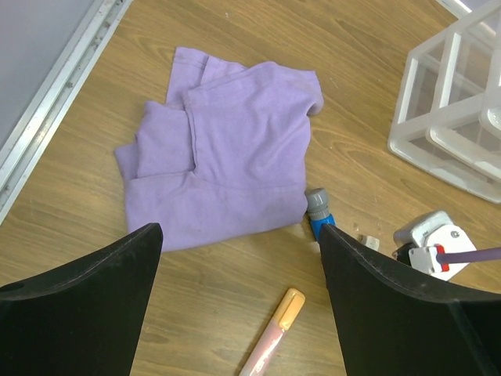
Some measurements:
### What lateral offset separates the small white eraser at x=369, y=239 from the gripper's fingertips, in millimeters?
I'd say 159 millimetres to the right.

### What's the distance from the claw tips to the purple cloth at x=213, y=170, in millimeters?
The gap is 175 millimetres.

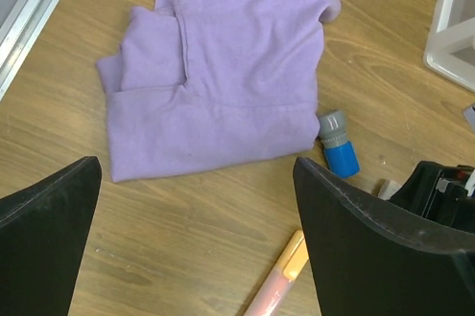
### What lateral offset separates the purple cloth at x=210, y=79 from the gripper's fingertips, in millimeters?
I'd say 6 millimetres to the right.

